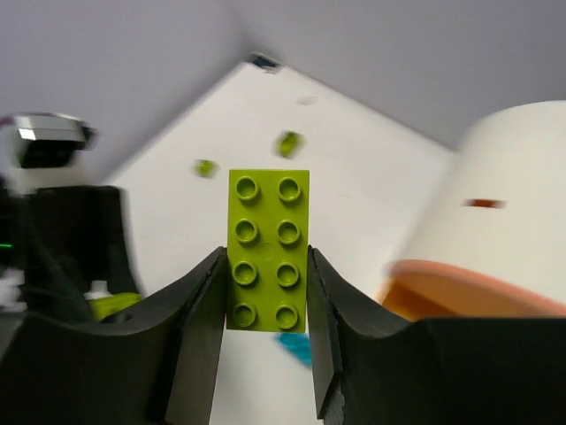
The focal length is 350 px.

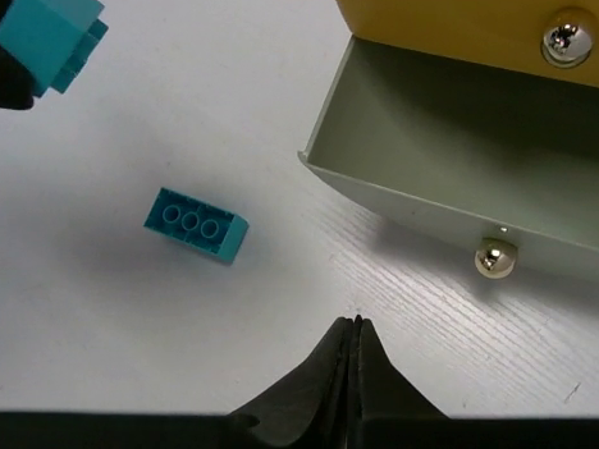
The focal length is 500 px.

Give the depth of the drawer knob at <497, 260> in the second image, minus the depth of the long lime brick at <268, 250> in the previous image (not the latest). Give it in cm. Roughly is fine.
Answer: 13 centimeters
